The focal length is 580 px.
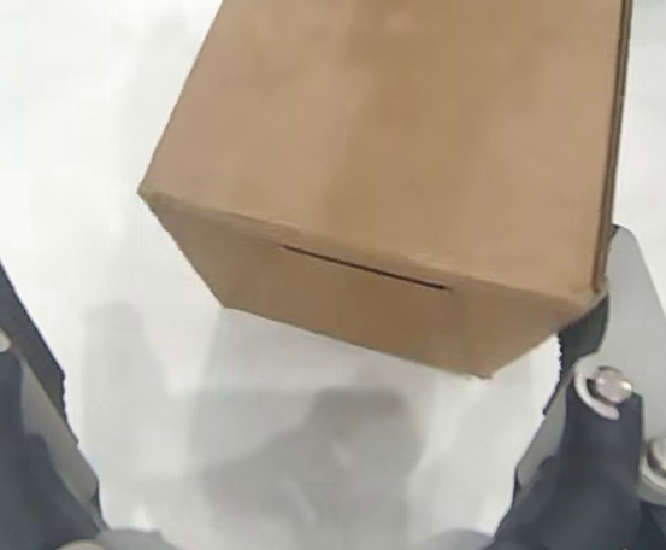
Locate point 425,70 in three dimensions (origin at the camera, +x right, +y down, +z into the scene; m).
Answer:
(0.019, -0.041, 0.113)

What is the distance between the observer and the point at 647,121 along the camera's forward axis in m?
0.217

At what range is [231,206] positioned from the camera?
10.3 centimetres

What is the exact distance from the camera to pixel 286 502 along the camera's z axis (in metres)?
0.160

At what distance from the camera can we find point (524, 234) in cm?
10.3

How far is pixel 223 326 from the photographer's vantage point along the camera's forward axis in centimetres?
17.6

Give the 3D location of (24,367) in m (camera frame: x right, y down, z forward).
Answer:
(-0.043, 0.013, 0.080)

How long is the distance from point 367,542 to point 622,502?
0.096m

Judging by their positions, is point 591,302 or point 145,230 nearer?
point 591,302

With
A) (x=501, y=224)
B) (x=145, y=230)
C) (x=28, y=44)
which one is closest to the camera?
(x=501, y=224)

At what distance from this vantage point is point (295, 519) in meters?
0.158

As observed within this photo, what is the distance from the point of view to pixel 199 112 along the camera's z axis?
10.9cm

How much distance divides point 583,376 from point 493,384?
0.292ft

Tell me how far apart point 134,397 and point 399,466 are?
3.01 inches

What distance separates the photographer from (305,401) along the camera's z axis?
0.169 meters

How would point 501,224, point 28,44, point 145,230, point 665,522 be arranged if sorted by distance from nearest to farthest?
point 665,522 < point 501,224 < point 145,230 < point 28,44

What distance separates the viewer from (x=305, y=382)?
0.563ft

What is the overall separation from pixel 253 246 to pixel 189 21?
149 mm

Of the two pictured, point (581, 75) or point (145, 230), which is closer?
point (581, 75)

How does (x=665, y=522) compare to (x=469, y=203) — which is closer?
(x=665, y=522)

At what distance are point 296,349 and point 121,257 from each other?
63mm

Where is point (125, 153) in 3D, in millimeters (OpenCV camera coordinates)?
(-72, -42, 194)

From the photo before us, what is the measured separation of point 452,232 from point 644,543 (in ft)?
0.175
